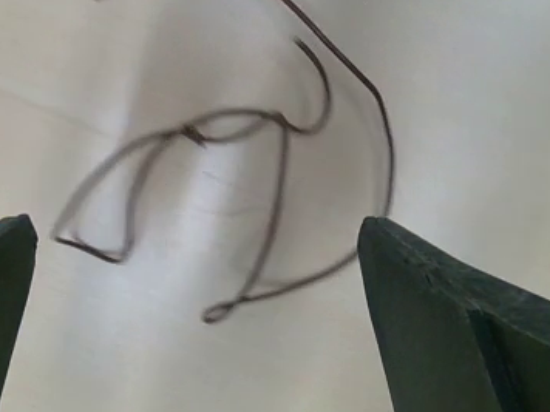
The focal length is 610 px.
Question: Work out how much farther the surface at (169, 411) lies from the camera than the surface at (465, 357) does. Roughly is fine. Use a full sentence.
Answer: Seen from the camera, the surface at (169, 411) lies further off than the surface at (465, 357) by about 14 centimeters.

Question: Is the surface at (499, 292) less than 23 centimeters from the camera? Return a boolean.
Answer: true

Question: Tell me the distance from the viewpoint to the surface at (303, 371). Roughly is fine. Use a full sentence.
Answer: The distance from the camera to the surface at (303, 371) is 23 centimeters.

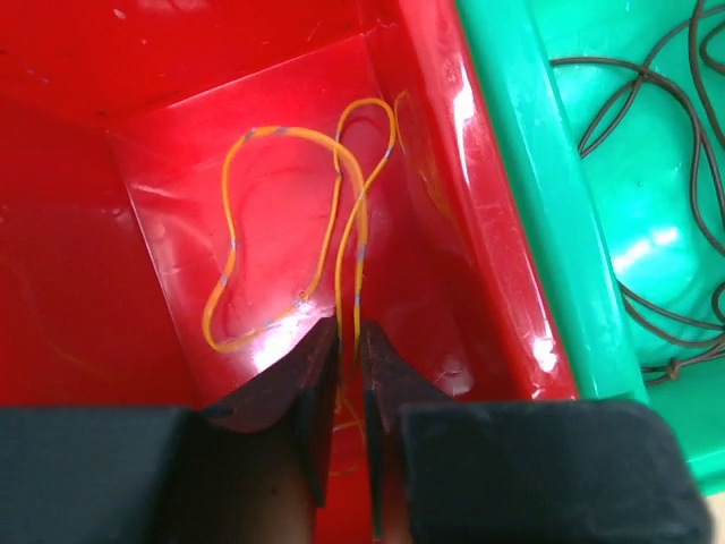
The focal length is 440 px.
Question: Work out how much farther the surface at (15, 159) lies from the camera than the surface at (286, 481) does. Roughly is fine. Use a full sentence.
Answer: Seen from the camera, the surface at (15, 159) lies further off than the surface at (286, 481) by about 6 centimeters.

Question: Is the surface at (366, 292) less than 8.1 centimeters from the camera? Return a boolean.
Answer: false

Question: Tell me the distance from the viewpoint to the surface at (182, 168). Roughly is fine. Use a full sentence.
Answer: The distance from the camera to the surface at (182, 168) is 15 centimeters.

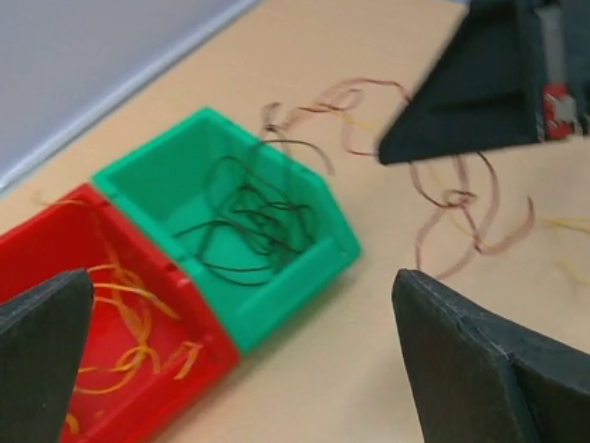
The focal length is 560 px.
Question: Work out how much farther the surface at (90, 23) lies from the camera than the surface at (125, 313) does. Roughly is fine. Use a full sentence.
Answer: Seen from the camera, the surface at (90, 23) lies further off than the surface at (125, 313) by about 16 centimeters.

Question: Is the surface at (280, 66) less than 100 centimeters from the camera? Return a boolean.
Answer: true

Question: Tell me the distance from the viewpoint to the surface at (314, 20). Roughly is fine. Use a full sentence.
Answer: The distance from the camera to the surface at (314, 20) is 71 centimeters.

